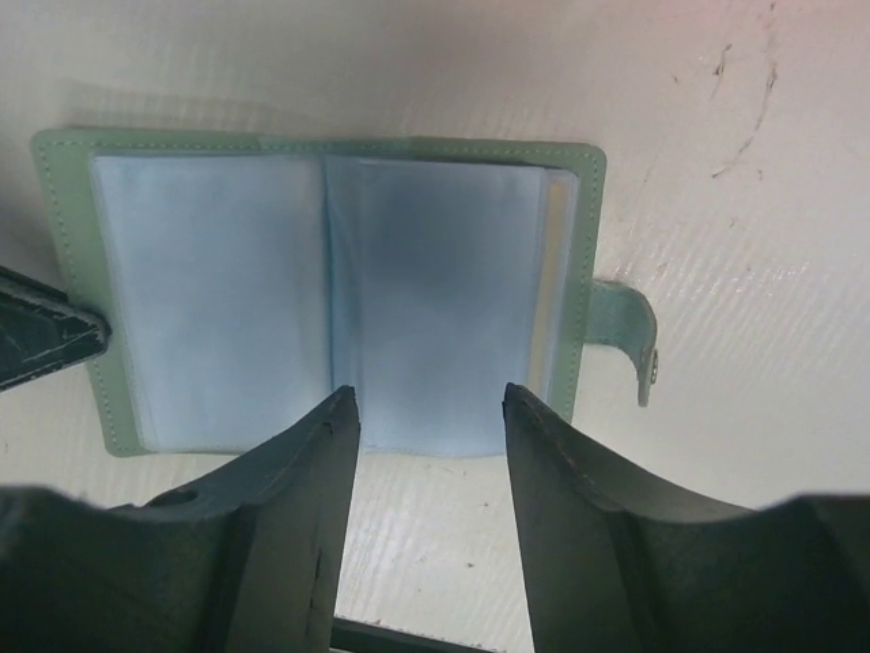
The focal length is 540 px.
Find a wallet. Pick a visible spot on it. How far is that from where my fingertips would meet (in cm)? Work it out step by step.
Where the fingertips would meet: at (426, 390), depth: about 14.9 cm
Wallet: at (264, 272), depth: about 16.7 cm
Forward = object depth - fingertip depth = 16.7 - 14.9 = 1.8 cm
Right of the fingertips: about -5.0 cm
Down from the fingertips: about -3.4 cm
Straight-line distance = sqrt(forward^2 + right^2 + down^2) = sqrt(1.8^2 + (-5.0)^2 + (-3.4)^2) = 6.3 cm
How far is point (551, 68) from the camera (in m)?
0.15
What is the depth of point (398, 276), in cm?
16.7
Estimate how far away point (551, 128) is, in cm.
15.8
